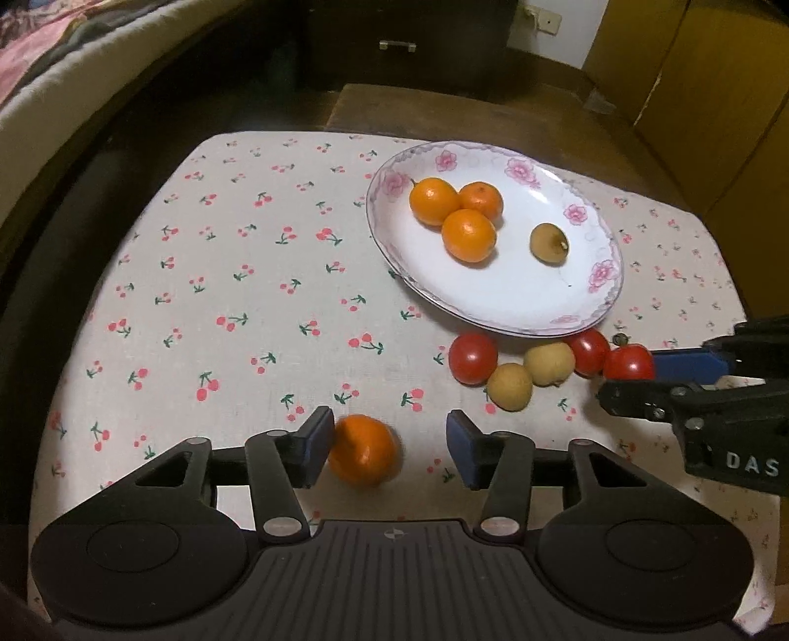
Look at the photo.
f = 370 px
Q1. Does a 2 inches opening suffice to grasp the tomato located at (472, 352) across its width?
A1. yes

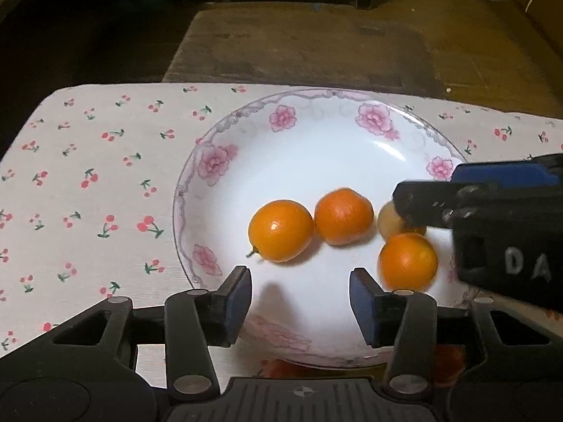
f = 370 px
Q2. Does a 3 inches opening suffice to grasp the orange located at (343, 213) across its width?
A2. yes

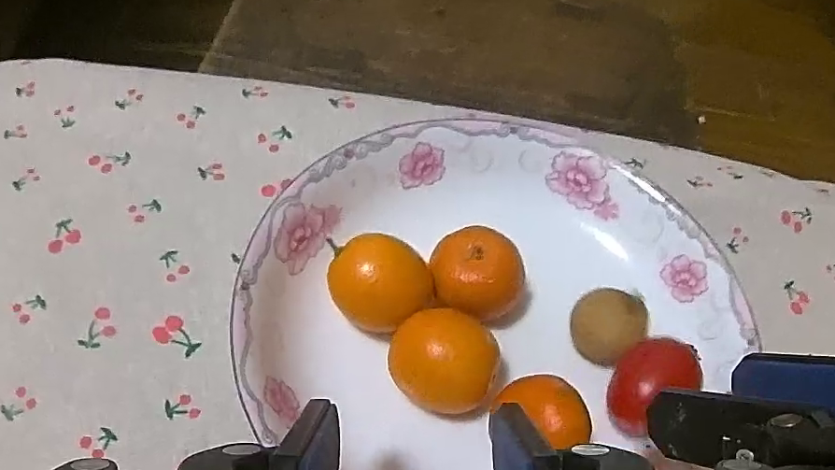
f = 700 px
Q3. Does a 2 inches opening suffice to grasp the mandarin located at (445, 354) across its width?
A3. yes

